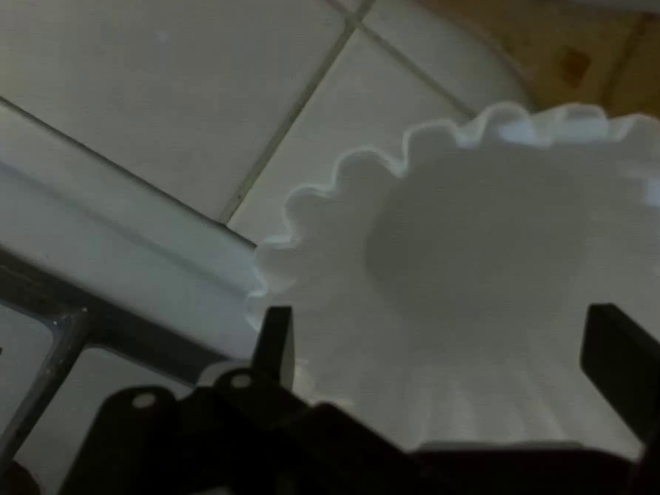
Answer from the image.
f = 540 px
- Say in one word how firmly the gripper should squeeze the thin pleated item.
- Gently
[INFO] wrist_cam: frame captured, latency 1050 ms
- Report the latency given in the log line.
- The latency is 1050 ms.
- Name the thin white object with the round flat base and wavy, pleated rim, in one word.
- Filter
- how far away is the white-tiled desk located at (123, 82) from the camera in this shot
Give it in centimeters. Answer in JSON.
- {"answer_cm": 17.0}
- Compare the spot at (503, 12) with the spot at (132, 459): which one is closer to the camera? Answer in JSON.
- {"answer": "spot at (132, 459)"}
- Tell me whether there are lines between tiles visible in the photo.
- Yes, there are.
